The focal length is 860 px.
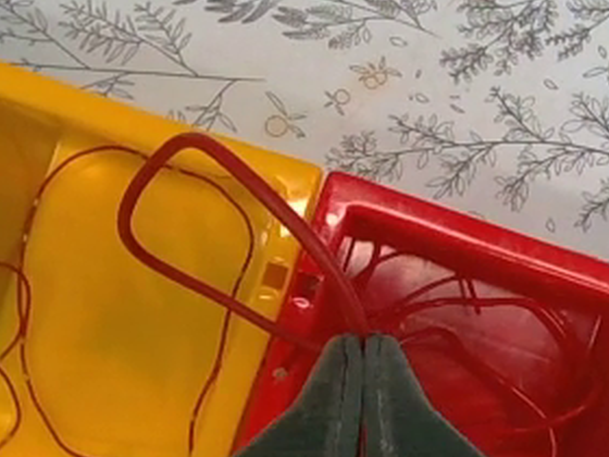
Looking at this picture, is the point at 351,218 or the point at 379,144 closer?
the point at 351,218

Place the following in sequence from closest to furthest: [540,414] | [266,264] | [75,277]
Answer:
[266,264]
[540,414]
[75,277]

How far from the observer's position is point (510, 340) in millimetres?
317

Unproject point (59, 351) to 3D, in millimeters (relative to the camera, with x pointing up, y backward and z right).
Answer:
(-47, -331, -92)

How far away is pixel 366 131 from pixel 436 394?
0.340 feet

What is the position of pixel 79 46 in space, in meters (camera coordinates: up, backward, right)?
(0.071, -0.342, -0.087)

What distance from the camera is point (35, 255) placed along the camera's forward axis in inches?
13.11

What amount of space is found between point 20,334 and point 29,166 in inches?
2.51

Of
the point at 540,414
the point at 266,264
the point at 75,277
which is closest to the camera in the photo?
the point at 266,264

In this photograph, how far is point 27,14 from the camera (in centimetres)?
34.4

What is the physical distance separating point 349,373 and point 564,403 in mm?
217

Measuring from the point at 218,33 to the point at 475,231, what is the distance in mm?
144

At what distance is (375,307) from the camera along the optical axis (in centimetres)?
32.1

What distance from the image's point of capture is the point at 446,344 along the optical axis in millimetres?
319

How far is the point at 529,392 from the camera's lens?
315 mm

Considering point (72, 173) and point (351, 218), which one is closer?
point (351, 218)

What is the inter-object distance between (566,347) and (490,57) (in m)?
0.11

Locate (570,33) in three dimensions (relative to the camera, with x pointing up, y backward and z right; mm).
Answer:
(75, -325, 103)

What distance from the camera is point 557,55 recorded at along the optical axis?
325 millimetres

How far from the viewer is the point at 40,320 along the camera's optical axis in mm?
332

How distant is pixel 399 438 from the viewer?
95 mm

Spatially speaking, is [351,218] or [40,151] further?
[40,151]

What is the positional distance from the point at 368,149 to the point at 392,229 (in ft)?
0.27
